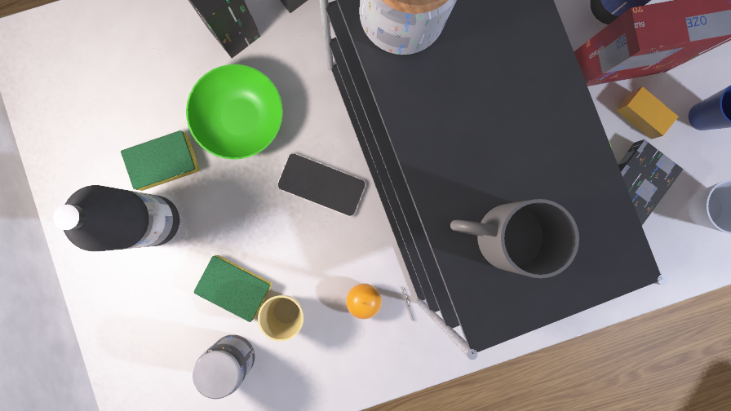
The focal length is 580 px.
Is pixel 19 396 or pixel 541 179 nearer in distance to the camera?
pixel 541 179

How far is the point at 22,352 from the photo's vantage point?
82.1 cm

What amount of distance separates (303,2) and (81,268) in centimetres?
59.7

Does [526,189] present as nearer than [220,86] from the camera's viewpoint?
Yes

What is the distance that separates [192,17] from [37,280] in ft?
1.660

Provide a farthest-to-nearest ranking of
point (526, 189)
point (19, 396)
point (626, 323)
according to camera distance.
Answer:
1. point (626, 323)
2. point (19, 396)
3. point (526, 189)

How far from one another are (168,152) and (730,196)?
37.85 inches

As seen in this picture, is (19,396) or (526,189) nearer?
(526,189)

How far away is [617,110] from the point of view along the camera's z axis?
1.027 metres

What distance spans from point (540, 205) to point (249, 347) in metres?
0.608

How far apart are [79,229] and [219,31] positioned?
1.206ft

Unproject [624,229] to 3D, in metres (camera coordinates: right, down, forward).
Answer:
(0.264, 0.024, 0.588)

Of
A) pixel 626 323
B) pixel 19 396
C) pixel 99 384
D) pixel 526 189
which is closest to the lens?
pixel 526 189

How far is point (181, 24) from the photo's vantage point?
1008 millimetres

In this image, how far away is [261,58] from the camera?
39.78 inches

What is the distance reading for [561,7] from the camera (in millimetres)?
1032

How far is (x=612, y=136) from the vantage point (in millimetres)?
1026

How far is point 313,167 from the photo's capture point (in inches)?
39.28

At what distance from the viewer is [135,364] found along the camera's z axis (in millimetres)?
982

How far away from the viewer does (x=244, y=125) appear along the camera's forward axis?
100.1 cm

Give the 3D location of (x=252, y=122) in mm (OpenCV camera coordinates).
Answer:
(-196, -143, 1001)

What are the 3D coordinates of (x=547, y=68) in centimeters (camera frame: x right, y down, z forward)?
(18.7, -14.0, 59.2)

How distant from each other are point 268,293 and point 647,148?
695mm
